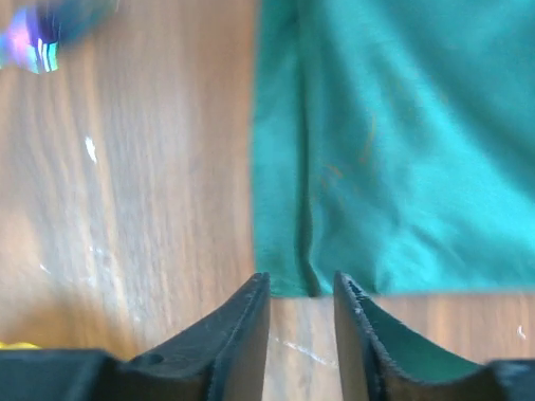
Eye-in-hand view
- Give the distance from the end effector fingertips to the cloth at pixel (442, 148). Answer in millimetres.
- about 151mm
- Report fingertip-to-iridescent spoon range. Answer in millimetres.
- about 190mm
